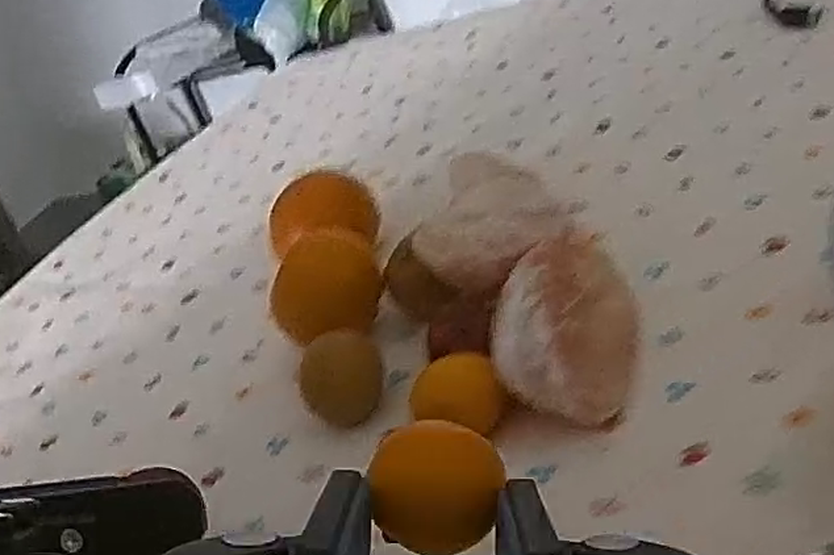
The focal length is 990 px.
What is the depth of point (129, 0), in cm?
234.2
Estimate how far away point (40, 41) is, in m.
2.54
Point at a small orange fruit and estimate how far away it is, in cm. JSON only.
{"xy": [328, 287], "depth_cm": 30.7}
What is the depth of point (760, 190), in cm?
31.3
